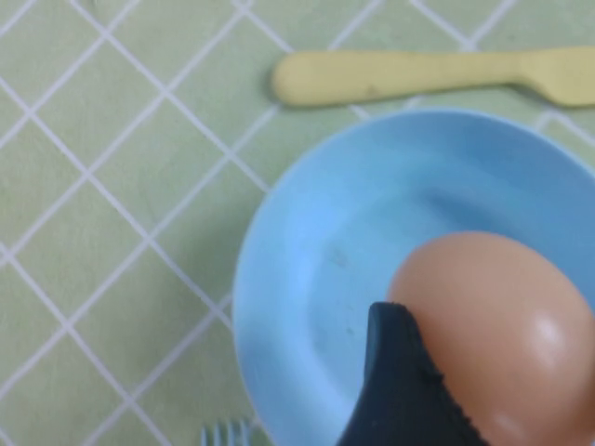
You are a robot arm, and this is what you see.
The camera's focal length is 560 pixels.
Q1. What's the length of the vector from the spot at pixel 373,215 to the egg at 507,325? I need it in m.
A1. About 0.126m.

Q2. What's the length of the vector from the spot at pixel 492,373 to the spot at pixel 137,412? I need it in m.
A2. About 0.177m.

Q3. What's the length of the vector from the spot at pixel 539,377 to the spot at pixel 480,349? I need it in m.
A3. About 0.012m.

